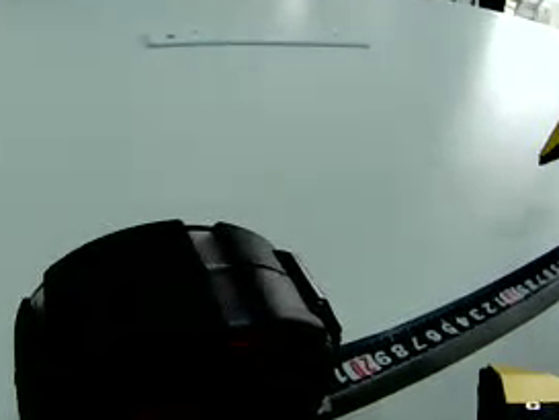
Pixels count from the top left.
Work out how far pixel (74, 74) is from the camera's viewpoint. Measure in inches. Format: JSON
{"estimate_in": 13.6}
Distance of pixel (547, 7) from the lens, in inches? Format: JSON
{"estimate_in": 170.4}
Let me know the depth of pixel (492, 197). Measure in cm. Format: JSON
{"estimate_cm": 28.9}
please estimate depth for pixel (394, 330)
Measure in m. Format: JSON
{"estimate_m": 0.185}
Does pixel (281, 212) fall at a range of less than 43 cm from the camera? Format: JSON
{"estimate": true}
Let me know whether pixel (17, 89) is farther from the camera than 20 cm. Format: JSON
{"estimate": true}
